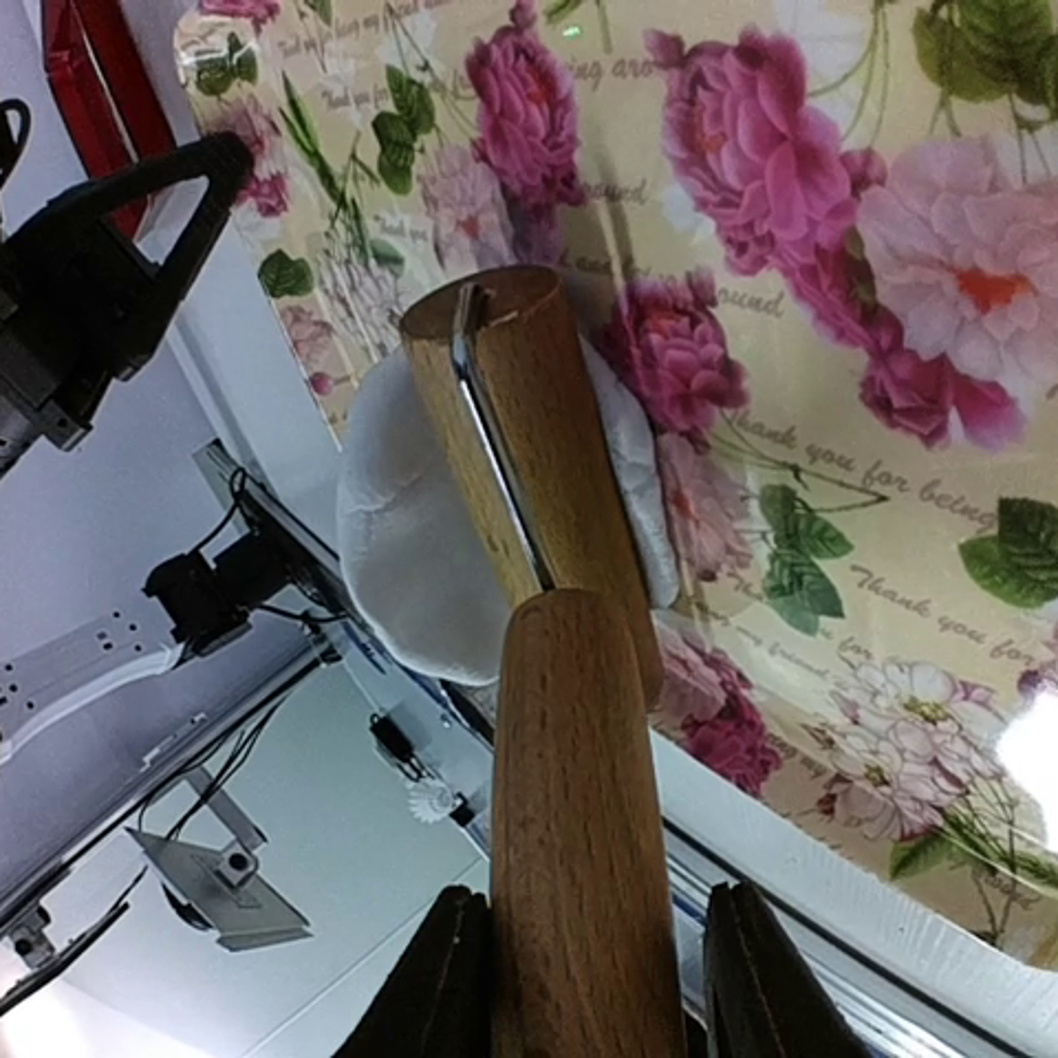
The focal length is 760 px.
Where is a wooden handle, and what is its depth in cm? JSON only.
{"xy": [585, 953], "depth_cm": 8.3}
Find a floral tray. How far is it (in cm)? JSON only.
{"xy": [957, 285], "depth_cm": 8.2}
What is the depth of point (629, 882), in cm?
9.3
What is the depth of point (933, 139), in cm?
7.2
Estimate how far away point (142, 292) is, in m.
0.220
